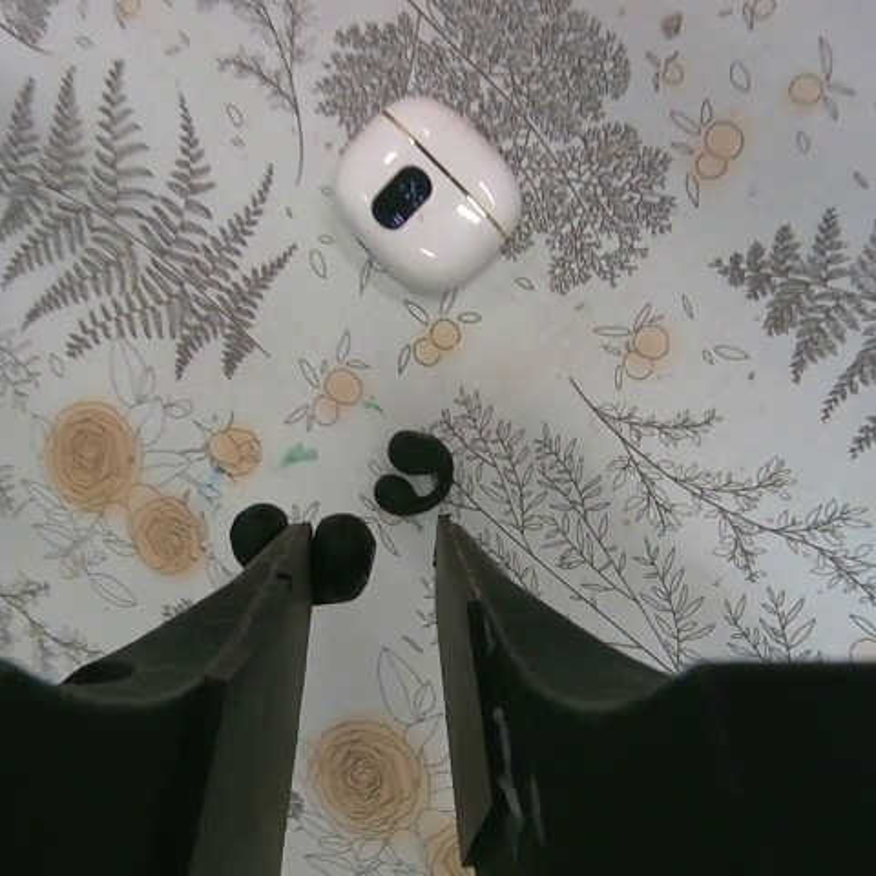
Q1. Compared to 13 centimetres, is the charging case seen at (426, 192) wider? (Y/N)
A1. N

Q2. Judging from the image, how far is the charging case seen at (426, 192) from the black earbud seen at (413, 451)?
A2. They're about 7.4 centimetres apart.

